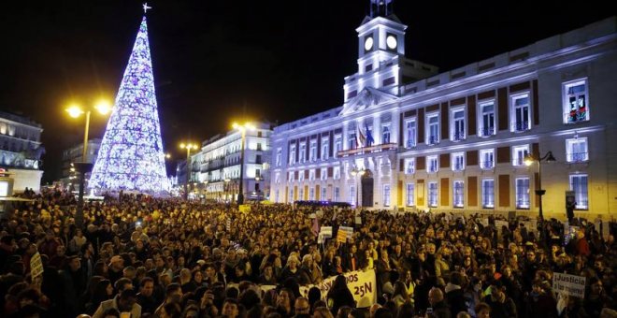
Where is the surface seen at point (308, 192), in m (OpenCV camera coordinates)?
(-0.06, 4.40, 58.94)

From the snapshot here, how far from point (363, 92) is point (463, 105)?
42.8 ft

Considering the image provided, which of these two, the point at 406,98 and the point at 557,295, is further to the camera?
the point at 406,98

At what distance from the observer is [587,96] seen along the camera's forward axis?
1145 inches

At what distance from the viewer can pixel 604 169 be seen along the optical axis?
27.4 meters

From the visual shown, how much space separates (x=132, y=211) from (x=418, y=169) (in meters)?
27.7

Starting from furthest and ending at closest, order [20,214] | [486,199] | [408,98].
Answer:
[408,98]
[486,199]
[20,214]

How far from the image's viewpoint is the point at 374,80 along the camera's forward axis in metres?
48.4

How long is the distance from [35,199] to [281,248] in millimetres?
18027

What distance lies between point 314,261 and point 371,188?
124 ft

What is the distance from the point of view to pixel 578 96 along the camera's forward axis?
29.9 meters

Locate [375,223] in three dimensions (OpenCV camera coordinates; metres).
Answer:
(3.03, 2.90, 20.12)

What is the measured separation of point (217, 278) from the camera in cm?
877

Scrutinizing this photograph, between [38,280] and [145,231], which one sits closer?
[38,280]

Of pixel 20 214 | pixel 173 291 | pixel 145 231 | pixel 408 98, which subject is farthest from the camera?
pixel 408 98

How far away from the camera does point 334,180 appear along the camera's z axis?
5388 cm

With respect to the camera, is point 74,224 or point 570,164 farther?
point 570,164

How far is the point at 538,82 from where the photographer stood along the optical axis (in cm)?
3189

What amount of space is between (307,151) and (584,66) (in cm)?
3666

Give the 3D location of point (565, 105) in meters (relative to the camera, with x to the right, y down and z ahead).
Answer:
(17.48, -3.66, 30.28)

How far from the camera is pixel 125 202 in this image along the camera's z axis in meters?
28.4

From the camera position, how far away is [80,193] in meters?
15.4

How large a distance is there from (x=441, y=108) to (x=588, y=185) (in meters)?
14.6
